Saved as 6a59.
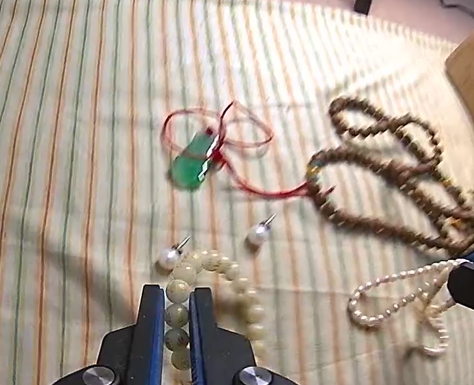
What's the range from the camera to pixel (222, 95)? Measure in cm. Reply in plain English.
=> The range from the camera to pixel (222, 95) is 21.6 cm.
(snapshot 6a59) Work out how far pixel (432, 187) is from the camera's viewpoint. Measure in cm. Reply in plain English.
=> From the lens, pixel (432, 187) is about 24.3 cm away.
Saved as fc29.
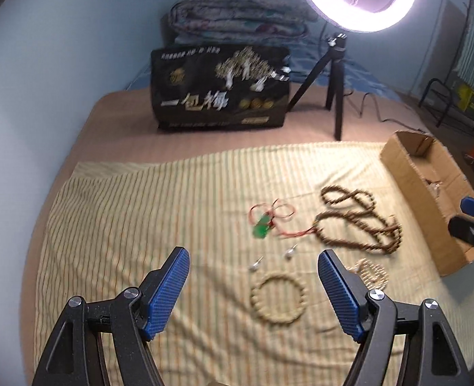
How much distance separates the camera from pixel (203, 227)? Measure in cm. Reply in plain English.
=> The depth of pixel (203, 227) is 24.7 cm.
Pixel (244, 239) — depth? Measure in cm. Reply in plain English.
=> In this image, the depth of pixel (244, 239) is roughly 23.9 cm.
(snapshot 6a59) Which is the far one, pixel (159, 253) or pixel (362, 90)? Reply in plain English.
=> Between pixel (159, 253) and pixel (362, 90), the one lying at greater depth is pixel (362, 90).
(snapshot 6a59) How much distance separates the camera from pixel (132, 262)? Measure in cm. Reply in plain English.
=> Seen from the camera, pixel (132, 262) lies at a depth of 15.8 cm.
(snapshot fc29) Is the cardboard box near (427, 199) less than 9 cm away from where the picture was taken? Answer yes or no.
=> No
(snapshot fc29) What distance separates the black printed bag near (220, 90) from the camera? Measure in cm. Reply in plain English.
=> The photo places the black printed bag near (220, 90) at a depth of 31.5 cm.
